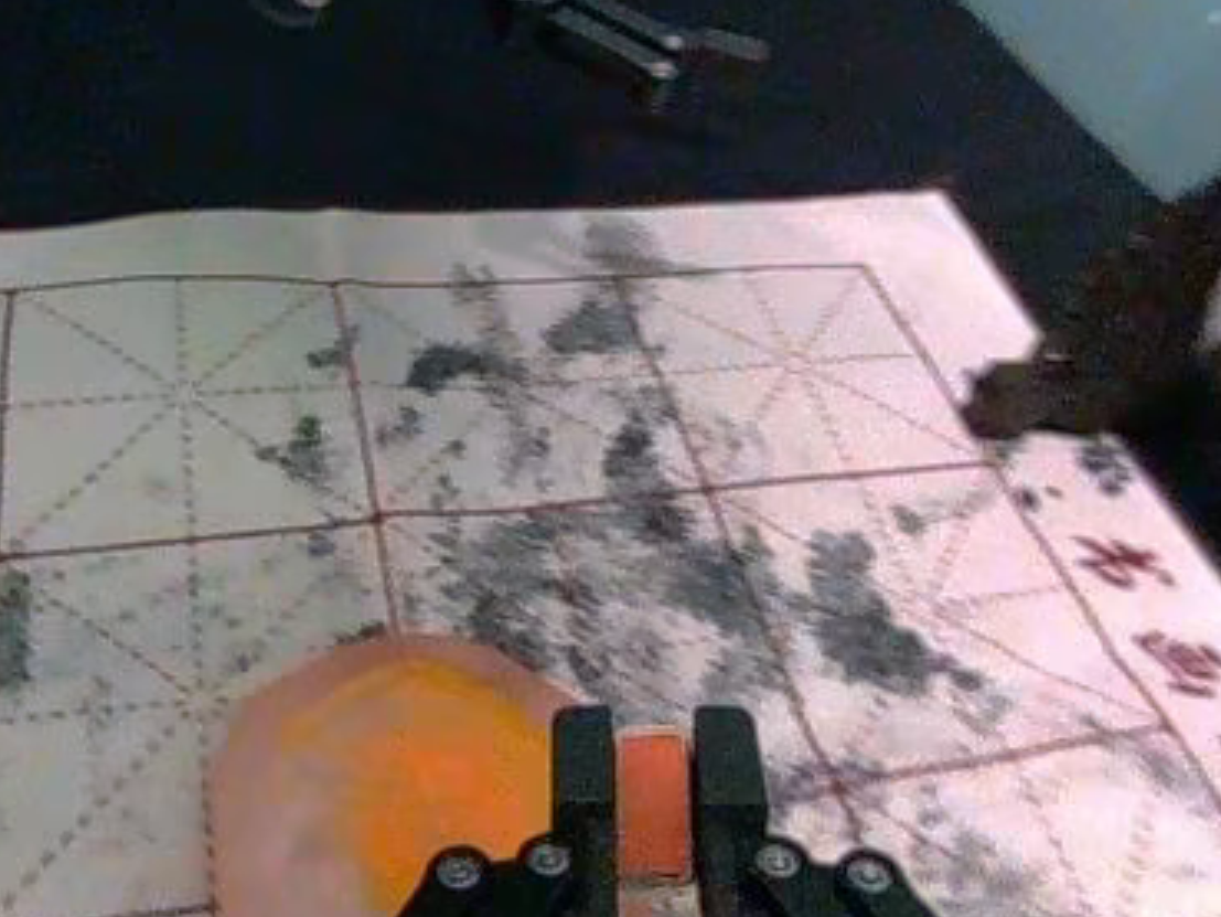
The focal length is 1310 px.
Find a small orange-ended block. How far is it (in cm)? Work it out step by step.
Position in the image: (653, 756)
Edges: (652, 732), (657, 881)
Span in the image = √((657 - 652)² + (881 - 732)²) = 149 px
Actual span ≈ 1.7 cm
Depth = focal length × actual span / span in the image = 1310 × 1.7 / 149 = 14.9 cm
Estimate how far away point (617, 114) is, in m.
0.537
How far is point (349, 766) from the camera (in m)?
0.290
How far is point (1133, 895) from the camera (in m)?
0.309
